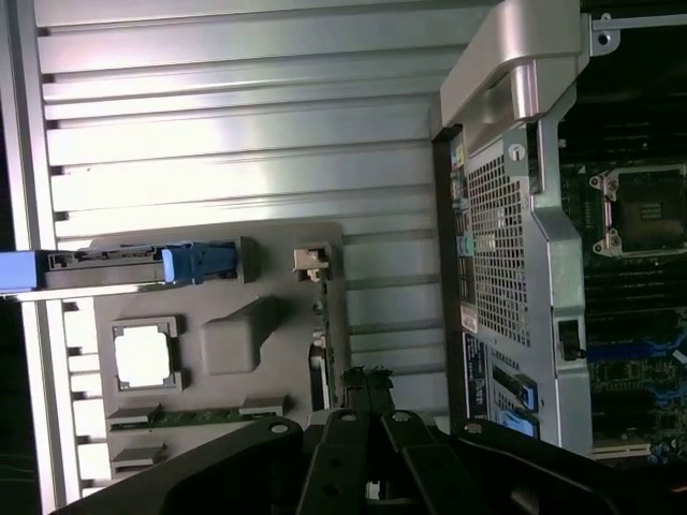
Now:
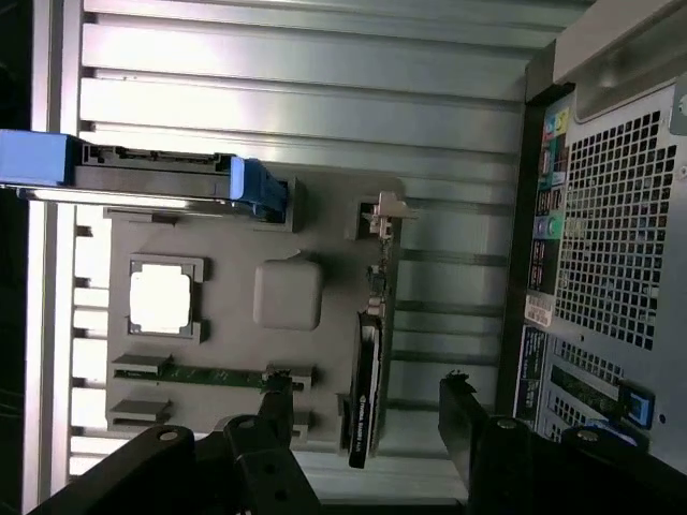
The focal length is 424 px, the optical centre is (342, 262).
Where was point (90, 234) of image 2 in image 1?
[76, 308]
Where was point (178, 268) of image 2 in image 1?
[155, 327]
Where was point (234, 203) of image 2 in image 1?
[173, 281]
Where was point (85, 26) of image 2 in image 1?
[48, 132]
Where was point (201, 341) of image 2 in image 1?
[183, 388]
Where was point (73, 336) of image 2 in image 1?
[73, 399]
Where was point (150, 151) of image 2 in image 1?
[102, 252]
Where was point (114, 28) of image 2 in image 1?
[74, 129]
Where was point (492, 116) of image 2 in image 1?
[407, 155]
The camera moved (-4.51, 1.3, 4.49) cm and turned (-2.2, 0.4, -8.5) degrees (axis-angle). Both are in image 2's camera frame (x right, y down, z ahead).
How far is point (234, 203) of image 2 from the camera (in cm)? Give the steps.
Same point in image 1: (173, 281)
Lens distortion: small
With the camera's turn undone = (173, 281) rotated by (2.2, -0.4, 8.5) degrees = (170, 239)
Parallax in x = 170 − 234 = -64 px
Pixels from centre = 170 − 342 = -172 px
Depth = (focal length × move right − pixels from centre × move ahead) ÷ parallax = (424 × (-4.51) − (-172) × 4.49) ÷ (-64) = (-1912.24 − (-772.28)) ÷ (-64) = -1139.96 ÷ (-64) = 17.8 cm
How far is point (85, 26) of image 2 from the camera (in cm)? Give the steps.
Same point in image 1: (48, 132)
Lens distortion: small
With the camera's turn undone = (48, 132) rotated by (2.2, -0.4, 8.5) degrees = (63, 70)
Parallax in y = 70 − 26 = 44 px
Pixels from centre = 70 − 262 = -192 px
Depth = (focal length × move down − pixels from centre × move ahead) ÷ parallax = (424 × 1.3 − (-192) × 4.49) ÷ 44 = (551.2 − (-862.08)) ÷ 44 = 1413.28 ÷ 44 = 32.1 cm
